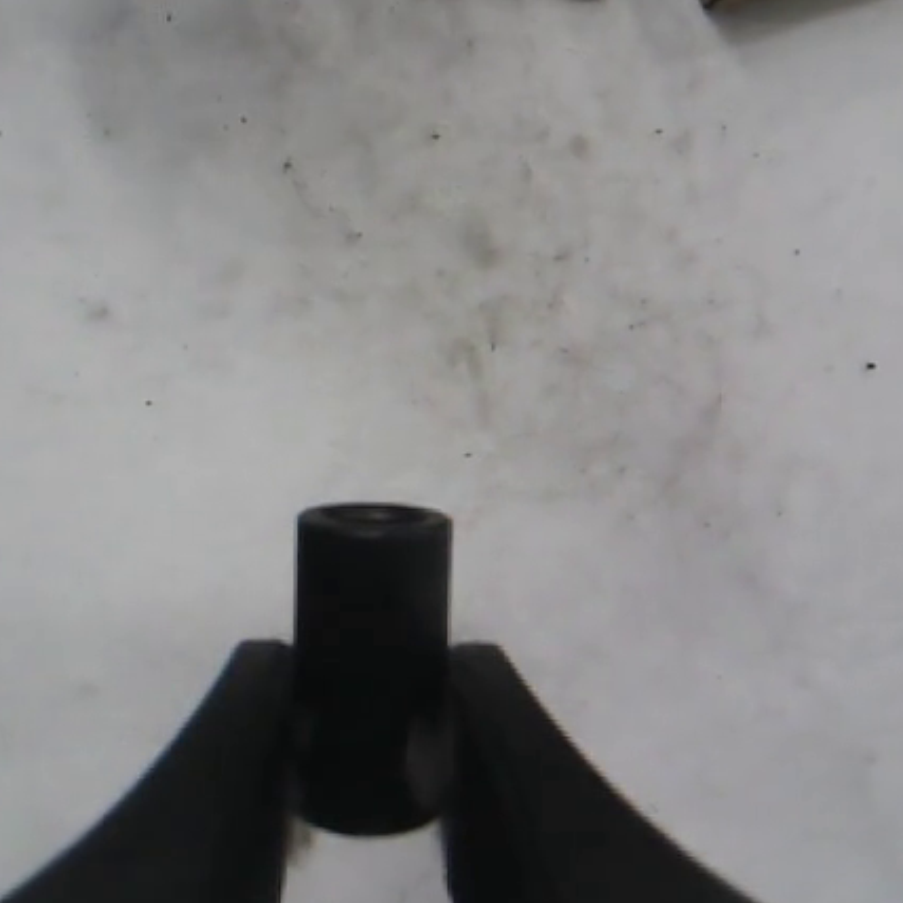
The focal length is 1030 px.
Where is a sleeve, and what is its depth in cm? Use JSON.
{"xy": [374, 625], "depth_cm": 11.1}
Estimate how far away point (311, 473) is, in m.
0.347
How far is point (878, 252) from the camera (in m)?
0.393
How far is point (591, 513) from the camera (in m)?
0.363
